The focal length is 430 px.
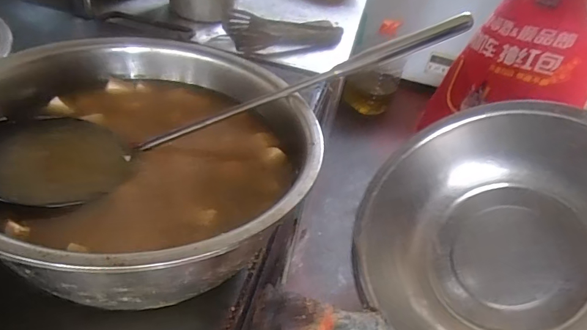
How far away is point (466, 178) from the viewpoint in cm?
60.0

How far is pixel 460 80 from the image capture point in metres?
1.323

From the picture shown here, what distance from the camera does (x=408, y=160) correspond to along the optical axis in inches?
23.68

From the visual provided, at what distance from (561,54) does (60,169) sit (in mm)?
1135

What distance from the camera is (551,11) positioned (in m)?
1.050

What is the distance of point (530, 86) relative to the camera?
1.119 meters

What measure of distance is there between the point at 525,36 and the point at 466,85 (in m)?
0.233

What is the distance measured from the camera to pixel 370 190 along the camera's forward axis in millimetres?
609

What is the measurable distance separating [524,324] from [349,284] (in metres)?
1.074

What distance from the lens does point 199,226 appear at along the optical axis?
0.983 feet

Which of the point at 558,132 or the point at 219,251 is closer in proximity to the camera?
the point at 219,251

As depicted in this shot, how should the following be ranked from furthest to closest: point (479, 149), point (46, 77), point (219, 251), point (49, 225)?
point (479, 149)
point (46, 77)
point (49, 225)
point (219, 251)

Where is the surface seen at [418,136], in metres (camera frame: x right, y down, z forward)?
(0.174, -0.039, 0.597)

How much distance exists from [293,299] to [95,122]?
24.9 centimetres

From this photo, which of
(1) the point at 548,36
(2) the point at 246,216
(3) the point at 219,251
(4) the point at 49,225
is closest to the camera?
(3) the point at 219,251

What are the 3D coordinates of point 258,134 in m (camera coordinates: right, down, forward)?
(-0.032, -0.028, 0.396)

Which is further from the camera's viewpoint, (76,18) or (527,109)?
(76,18)

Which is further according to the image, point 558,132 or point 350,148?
point 350,148

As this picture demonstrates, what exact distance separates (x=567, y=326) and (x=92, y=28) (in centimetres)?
78.0

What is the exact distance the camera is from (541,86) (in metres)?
1.099

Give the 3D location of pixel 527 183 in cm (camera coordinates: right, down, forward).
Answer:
(31.0, 2.5, 56.7)

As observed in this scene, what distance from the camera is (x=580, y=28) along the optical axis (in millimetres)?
1020

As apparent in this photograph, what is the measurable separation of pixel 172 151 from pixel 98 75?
12.5cm
